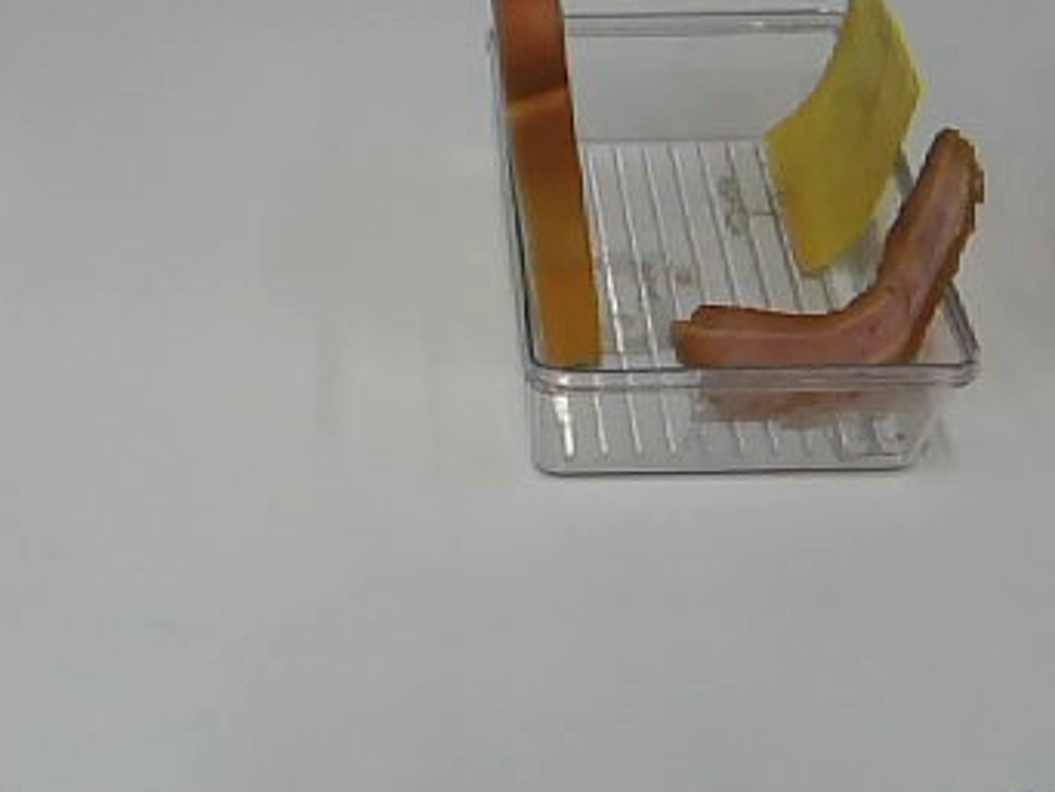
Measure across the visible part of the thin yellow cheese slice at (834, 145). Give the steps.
Real size ≈ 8.4 cm
Opposite edges: (790, 245), (893, 17)
Size in pixels = √((893 - 790)² + (245 - 17)²) = 250 px
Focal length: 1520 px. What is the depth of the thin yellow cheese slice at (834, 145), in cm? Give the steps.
Distance = focal length · real size / size in pixels = 1520 · 8.4 / 250 = 51.1 cm
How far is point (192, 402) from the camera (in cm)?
50.2
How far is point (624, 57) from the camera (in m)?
0.570
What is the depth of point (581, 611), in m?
0.447
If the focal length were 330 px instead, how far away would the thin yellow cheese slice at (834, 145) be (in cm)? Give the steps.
Distance = focal length · real size / size in pixels = 330 · 8.4 / 250 = 11.1 cm
